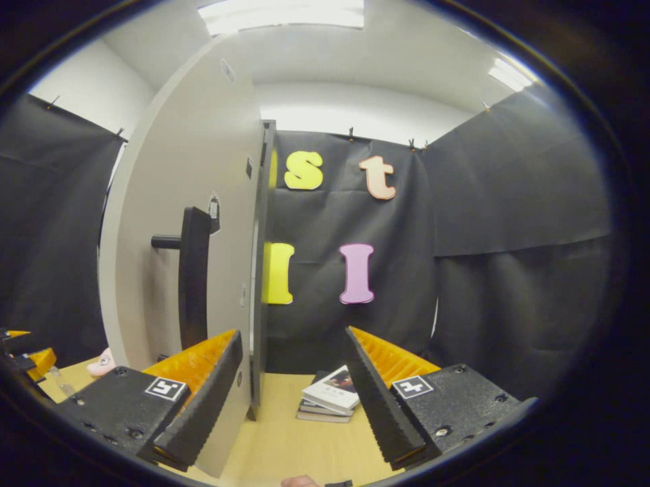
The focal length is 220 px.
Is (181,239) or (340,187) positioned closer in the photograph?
(181,239)

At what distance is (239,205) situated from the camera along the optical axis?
36.5 cm

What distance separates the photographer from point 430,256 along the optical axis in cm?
113.8

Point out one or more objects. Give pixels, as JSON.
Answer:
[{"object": "black handle", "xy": [190, 278]}, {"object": "wooden table", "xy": [286, 440]}]

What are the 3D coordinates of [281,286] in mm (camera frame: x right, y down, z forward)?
(-206, 236, 1009)

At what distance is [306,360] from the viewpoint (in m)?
0.973

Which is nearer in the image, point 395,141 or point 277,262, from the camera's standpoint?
point 277,262

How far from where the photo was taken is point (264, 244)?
462 mm

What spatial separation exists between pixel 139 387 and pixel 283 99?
5.788ft

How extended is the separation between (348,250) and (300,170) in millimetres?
572

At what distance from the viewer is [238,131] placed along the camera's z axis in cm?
32.9

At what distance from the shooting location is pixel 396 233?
3.779 feet

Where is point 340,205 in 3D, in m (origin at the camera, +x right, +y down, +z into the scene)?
(0.089, -0.227, 1.149)

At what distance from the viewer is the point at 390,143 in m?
1.292

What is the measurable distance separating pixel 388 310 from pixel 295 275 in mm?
538

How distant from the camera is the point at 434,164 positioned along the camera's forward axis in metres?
1.142

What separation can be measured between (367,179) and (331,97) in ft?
2.754
